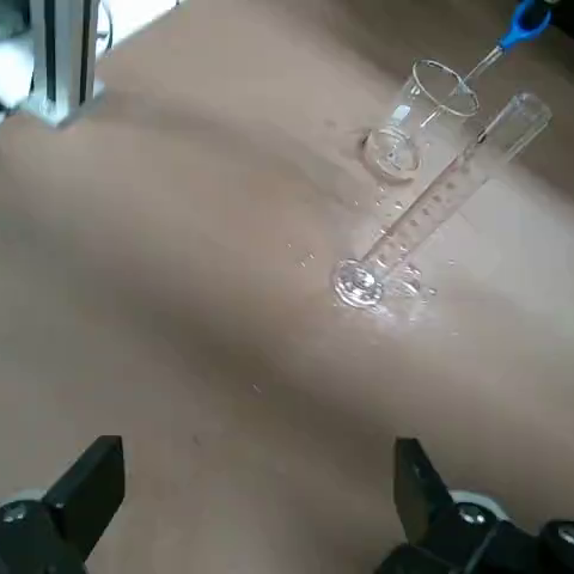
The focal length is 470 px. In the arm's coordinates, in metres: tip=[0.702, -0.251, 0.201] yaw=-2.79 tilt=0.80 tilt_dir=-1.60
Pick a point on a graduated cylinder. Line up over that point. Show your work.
Graduated cylinder: pixel (429, 203)
Going straight down, the gripper lands at: (173, 525)
Error right in the picture ~ 0.171 m
Error up in the picture ~ 0.251 m
Picture right, in the arm's axes = (cos(yaw), sin(yaw)) = (cos(-2.79), sin(-2.79)) = (-0.939, -0.344)
Picture up, in the arm's axes = (-sin(yaw), cos(yaw)) = (0.344, -0.939)
Move = error right * picture right + error up * picture up = 0.171 * (-0.939, -0.344) + 0.251 * (0.344, -0.939) = (-0.074, -0.295) m
New position = tip + move = (0.702, -0.251) + (-0.074, -0.295) = (0.628, -0.546) m
Length of the move = sqrt((-0.074)**2 + (-0.295)**2) = 0.304 m
Lined up already (within 0.02 m)? 0.304 >= 0.02, so no
